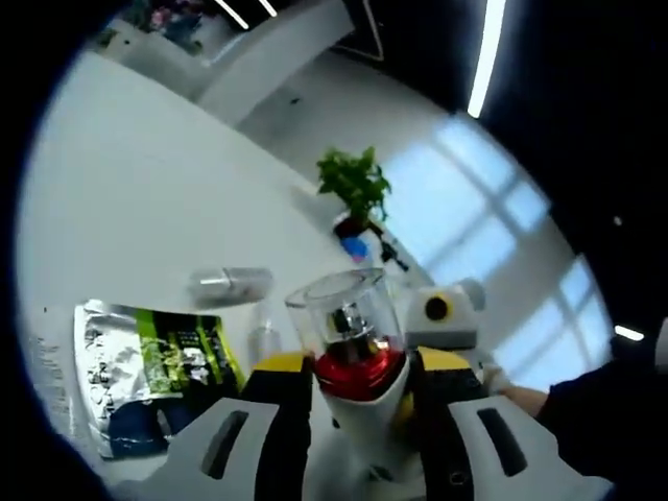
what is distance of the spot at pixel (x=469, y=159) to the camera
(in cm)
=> Close to 200.1 centimeters.
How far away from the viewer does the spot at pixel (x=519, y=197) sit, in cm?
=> The spot at pixel (x=519, y=197) sits about 188.6 centimeters away.
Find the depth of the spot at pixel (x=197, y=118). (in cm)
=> I'd estimate 50.9 centimeters.
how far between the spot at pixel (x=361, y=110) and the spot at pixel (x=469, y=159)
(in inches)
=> Around 53.5 inches.
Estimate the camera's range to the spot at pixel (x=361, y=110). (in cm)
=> Approximately 221.4 centimeters.
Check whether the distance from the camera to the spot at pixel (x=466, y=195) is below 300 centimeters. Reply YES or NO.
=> YES.
